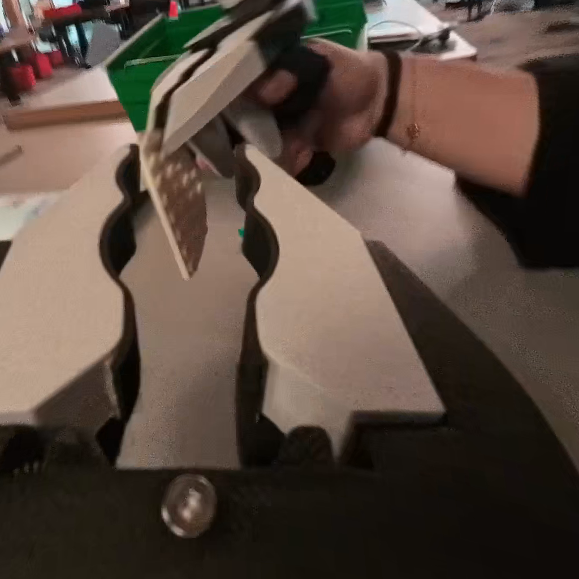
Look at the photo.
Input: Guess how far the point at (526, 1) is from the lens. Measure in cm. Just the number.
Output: 463.5
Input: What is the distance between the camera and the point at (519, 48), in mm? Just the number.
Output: 3287
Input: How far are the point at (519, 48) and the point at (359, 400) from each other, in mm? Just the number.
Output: 3965
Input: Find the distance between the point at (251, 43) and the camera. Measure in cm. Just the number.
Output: 18.0
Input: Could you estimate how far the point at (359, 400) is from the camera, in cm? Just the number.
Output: 7.3
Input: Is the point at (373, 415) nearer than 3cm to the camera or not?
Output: no
